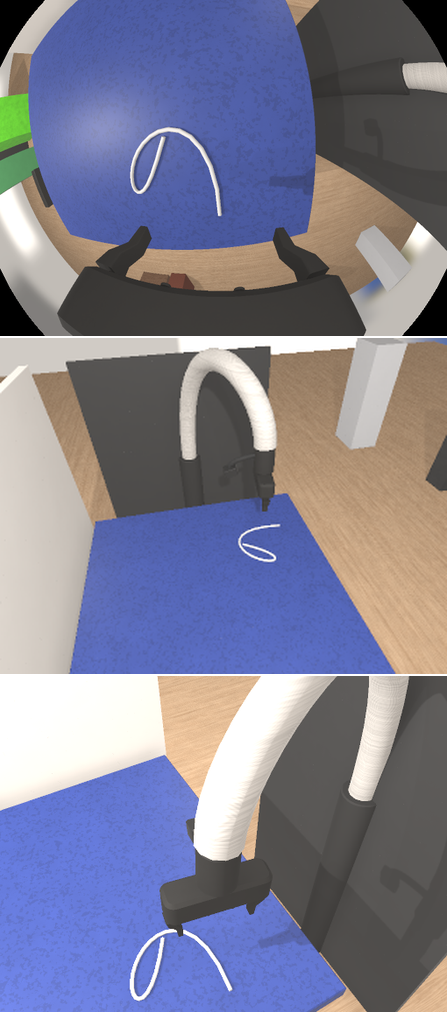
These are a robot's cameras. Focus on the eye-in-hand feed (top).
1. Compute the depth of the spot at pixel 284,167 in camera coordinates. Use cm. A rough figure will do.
20 centimeters
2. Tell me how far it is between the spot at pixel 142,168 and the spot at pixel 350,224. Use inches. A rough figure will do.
68 inches
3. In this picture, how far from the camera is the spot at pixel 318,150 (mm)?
654 millimeters
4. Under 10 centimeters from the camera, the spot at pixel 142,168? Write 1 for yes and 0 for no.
0
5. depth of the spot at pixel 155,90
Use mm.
172 millimeters
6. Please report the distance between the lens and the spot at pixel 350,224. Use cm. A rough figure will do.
107 centimeters
